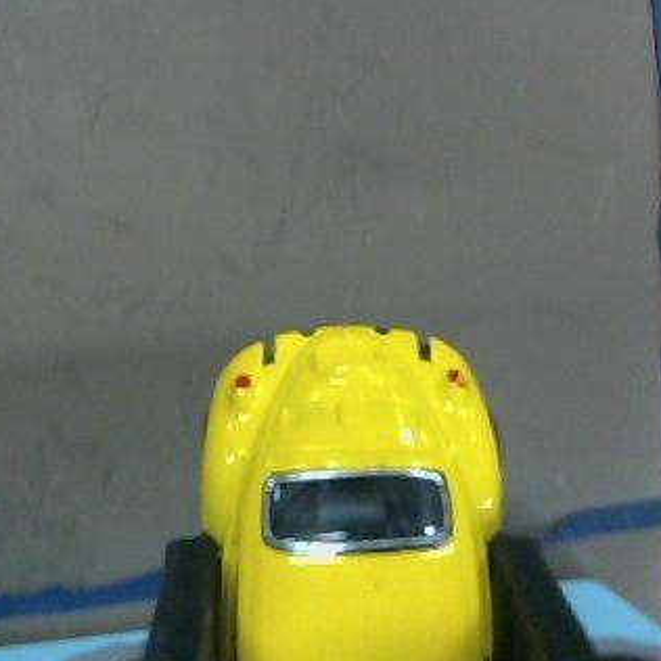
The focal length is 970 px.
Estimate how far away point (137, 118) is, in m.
0.29
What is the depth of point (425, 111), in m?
0.30
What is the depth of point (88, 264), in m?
0.29
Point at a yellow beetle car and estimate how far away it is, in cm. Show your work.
Pixel: (352, 482)
Opposite edges: (210, 537), (492, 537)
Size in pixels = 492 - 210 = 282 px
Actual size ~ 4.3 cm
Distance from the camera = focal length * actual size / size in pixels = 970 * 4.3 / 282 = 14.8 cm
